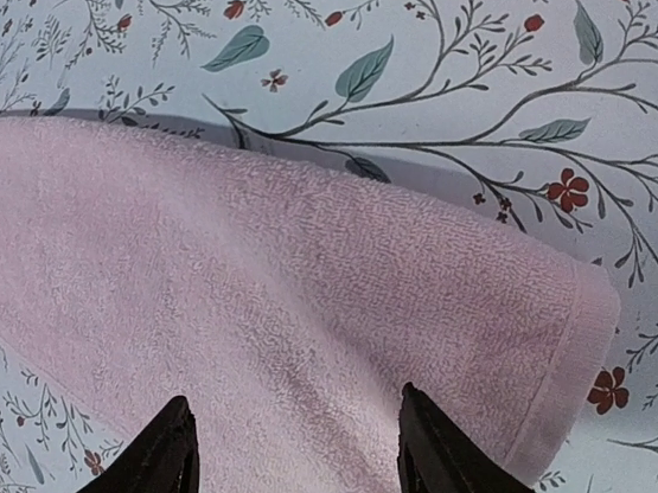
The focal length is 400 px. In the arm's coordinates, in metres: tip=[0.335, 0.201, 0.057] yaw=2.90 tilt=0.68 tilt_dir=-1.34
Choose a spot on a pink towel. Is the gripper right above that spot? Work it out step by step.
Pink towel: at (152, 266)
Where the gripper would land: (336, 377)
Error right in the picture ≈ -0.080 m
Error up in the picture ≈ 0.039 m
Picture right, in the arm's axes = (cos(yaw), sin(yaw)) = (cos(2.90), sin(2.90)) = (-0.971, 0.239)
Picture up, in the arm's axes = (-sin(yaw), cos(yaw)) = (-0.239, -0.971)
Move = error right × picture right + error up × picture up = -0.080 × (-0.971, 0.239) + 0.039 × (-0.239, -0.971) = (0.068, -0.057) m
New position = tip + move = (0.335, 0.201) + (0.068, -0.057) = (0.403, 0.144) m
Distance to move = √(0.068² + (-0.057)²) = 0.089 m
Lined up (within 0.02 m)? 0.089 ≥ 0.02, so no
